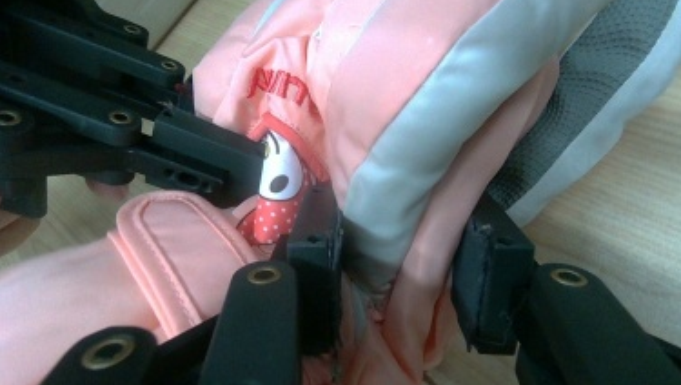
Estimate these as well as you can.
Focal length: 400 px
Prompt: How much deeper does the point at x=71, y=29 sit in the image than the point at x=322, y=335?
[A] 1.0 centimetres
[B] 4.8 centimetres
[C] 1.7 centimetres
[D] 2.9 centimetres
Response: D

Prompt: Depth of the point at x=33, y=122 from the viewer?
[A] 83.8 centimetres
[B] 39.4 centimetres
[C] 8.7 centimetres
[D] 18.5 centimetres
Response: C

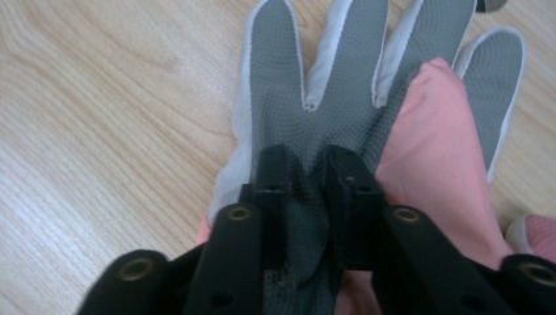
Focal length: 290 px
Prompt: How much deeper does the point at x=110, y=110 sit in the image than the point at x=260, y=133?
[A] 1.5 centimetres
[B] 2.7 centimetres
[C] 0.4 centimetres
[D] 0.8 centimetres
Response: B

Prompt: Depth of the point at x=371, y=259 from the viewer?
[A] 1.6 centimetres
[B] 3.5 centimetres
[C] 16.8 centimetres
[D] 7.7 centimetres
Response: D

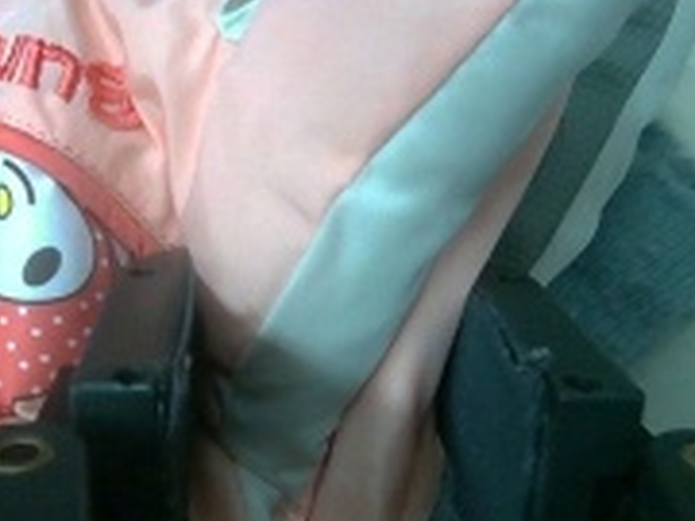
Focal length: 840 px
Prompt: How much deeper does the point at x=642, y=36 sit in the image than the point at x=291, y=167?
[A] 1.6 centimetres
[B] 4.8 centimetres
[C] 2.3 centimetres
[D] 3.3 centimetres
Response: B

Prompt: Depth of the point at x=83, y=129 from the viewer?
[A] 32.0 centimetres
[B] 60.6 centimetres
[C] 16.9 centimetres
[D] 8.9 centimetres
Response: D

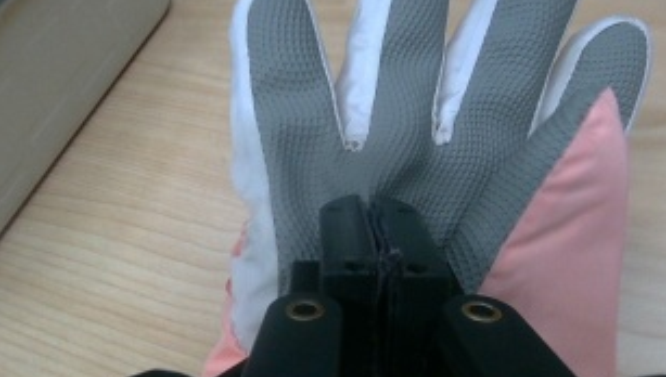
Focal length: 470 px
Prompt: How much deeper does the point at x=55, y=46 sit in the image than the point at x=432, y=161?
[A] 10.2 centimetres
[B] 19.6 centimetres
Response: A

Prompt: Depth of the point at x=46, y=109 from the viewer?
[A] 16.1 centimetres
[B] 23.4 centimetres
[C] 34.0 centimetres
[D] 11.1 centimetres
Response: B

